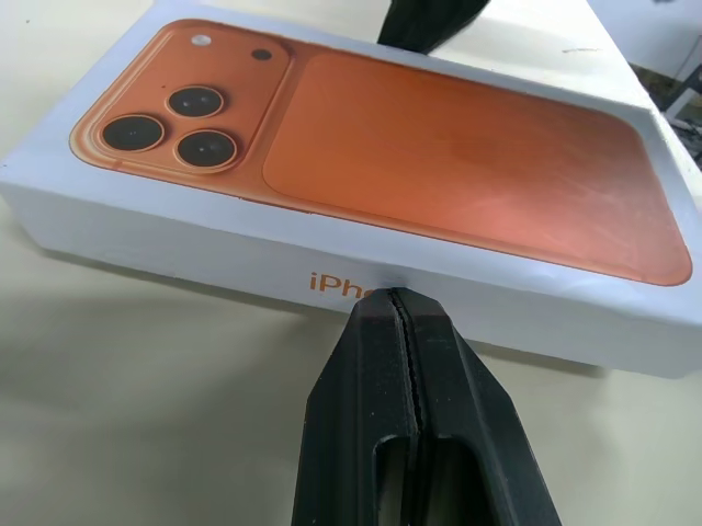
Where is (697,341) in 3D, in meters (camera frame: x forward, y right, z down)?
(0.097, 0.079, 0.018)

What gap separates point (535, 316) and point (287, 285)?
5.8 cm

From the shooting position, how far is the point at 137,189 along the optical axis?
0.094m

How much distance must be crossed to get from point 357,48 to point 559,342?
107mm

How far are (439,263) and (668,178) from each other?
0.085m

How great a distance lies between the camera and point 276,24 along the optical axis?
0.140 m

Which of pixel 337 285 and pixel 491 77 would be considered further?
pixel 491 77

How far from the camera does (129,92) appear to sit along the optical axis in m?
0.111

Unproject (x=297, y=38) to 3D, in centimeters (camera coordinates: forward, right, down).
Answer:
(13.7, -1.7, -7.2)

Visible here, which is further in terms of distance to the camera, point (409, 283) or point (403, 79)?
point (403, 79)

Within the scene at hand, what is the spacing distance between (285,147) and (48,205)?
2.16 inches

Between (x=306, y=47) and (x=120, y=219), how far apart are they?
0.080m

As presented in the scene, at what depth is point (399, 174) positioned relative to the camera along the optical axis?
106 millimetres

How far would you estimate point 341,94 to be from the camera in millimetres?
123

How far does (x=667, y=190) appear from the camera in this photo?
0.395ft

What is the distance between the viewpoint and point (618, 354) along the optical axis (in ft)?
0.351

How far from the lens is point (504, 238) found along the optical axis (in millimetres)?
98

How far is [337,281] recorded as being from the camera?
0.321 feet

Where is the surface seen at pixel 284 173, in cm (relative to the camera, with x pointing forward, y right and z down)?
(10.1, -1.6, -2.1)
